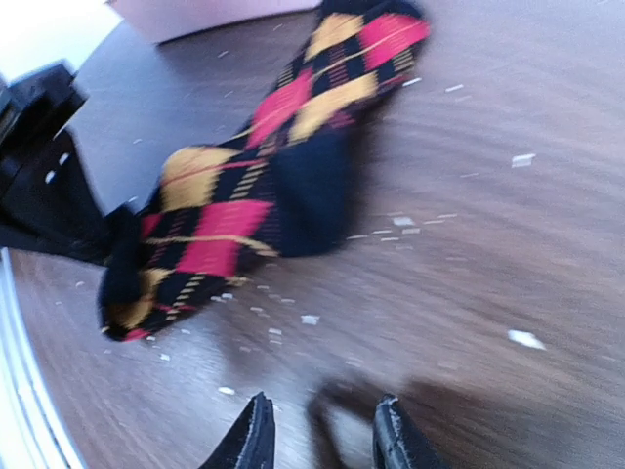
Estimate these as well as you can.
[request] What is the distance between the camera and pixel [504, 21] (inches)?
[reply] 6.0 in from the camera.
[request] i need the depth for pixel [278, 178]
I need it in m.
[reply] The camera is 0.140 m from pixel [278, 178].
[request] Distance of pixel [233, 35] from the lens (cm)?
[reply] Around 25.3 cm.
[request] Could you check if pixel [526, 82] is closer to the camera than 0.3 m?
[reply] yes
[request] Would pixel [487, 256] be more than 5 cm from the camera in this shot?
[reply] yes
